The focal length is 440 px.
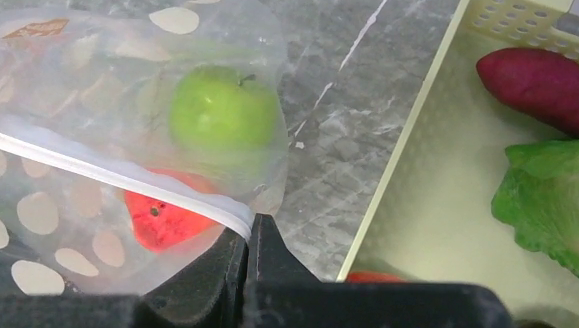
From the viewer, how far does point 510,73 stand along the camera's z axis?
0.330m

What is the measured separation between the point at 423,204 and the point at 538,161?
102 mm

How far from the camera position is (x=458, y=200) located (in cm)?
37.8

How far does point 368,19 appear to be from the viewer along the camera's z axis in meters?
0.387

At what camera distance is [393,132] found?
1.271ft

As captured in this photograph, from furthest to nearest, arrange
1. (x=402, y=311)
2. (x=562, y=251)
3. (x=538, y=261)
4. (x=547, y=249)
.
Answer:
(x=538, y=261), (x=547, y=249), (x=562, y=251), (x=402, y=311)

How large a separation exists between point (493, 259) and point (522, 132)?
110 millimetres

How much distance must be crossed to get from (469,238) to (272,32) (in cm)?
25.2

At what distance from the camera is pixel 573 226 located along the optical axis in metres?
0.275

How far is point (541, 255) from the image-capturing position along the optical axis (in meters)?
0.369

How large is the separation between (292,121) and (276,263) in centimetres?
31.1

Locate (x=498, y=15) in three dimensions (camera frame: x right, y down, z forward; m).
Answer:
(0.153, -0.109, 0.324)

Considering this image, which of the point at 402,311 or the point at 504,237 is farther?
the point at 504,237

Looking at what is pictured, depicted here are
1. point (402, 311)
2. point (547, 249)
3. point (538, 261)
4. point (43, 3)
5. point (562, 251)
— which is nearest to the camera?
point (402, 311)

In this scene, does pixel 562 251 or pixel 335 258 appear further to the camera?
pixel 335 258

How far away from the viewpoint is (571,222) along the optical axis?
0.276m

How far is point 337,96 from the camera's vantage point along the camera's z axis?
0.394 metres

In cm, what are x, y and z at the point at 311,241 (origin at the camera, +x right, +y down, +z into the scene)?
(2.0, 7.2, 40.3)

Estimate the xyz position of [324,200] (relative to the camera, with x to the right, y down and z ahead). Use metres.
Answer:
(0.032, 0.033, 0.399)

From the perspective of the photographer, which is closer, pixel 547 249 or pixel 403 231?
pixel 547 249

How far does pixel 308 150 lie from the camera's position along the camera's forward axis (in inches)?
15.74

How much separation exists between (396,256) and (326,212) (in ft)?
0.238

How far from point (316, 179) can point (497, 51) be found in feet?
0.589
